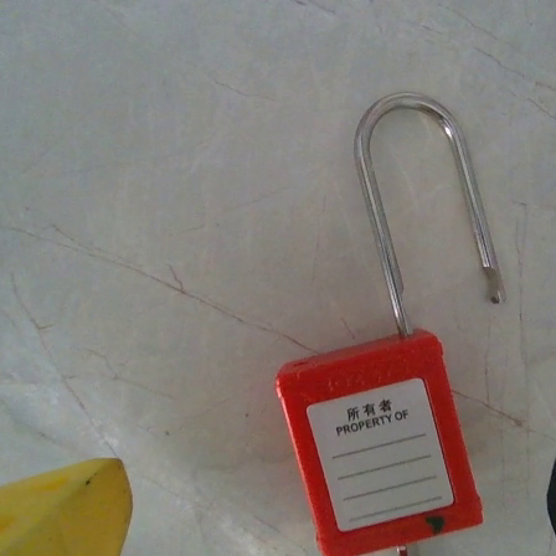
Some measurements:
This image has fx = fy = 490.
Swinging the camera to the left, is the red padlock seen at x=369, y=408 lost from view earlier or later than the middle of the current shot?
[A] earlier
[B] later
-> A
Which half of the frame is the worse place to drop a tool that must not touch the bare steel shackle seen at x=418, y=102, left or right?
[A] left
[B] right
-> B
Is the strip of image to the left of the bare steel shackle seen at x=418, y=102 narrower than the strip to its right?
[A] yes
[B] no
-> B
